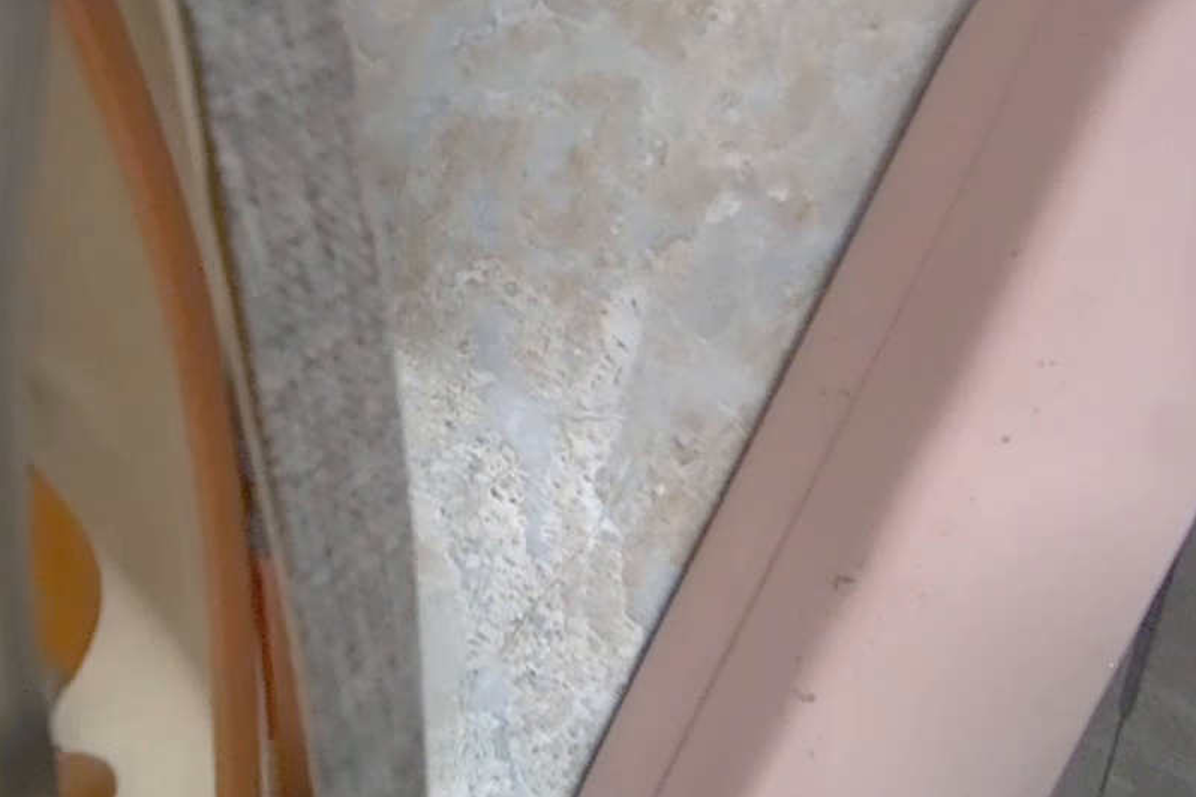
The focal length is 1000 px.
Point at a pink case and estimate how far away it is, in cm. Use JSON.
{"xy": [1096, 232], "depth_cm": 12.4}
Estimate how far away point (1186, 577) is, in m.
0.159
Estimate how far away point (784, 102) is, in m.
0.135
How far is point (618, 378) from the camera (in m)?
0.134
